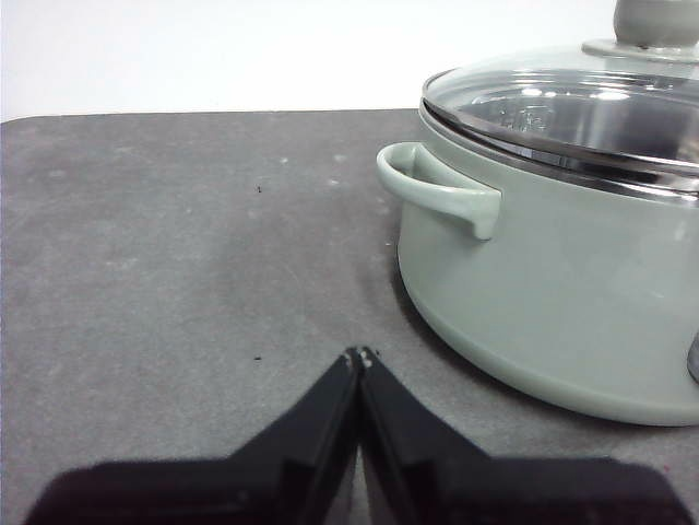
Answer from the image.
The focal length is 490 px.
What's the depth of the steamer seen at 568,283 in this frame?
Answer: Roughly 8.5 in.
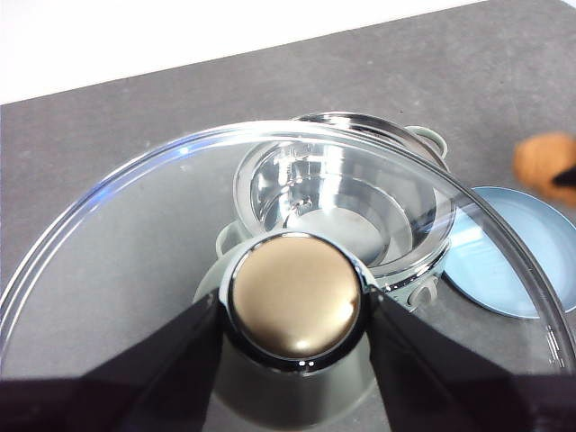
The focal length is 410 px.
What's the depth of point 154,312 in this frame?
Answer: Roughly 19.3 in.
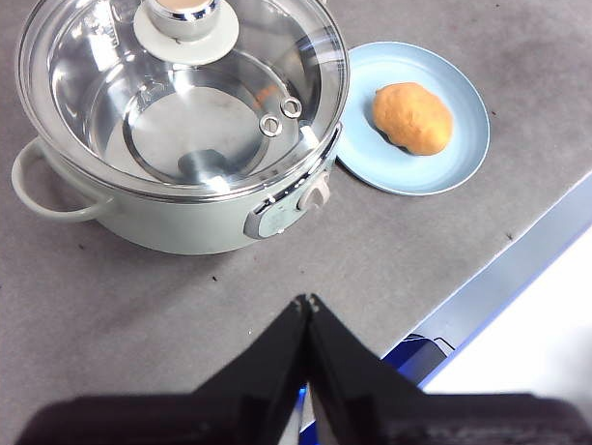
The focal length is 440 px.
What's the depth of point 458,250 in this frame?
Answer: Roughly 18.0 in.
